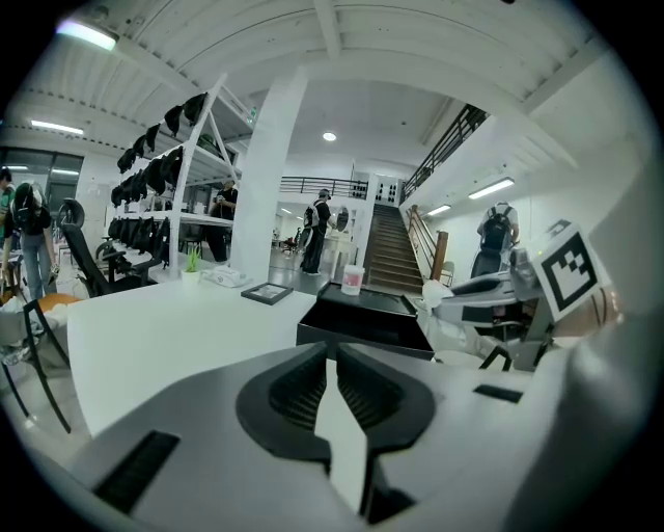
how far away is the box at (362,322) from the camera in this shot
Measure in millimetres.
359 millimetres
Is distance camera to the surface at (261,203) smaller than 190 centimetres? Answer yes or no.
Yes
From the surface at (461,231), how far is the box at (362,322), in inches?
196.3 inches
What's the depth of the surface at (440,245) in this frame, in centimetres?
262.2 centimetres
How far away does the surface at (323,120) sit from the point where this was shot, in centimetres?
455.6 centimetres
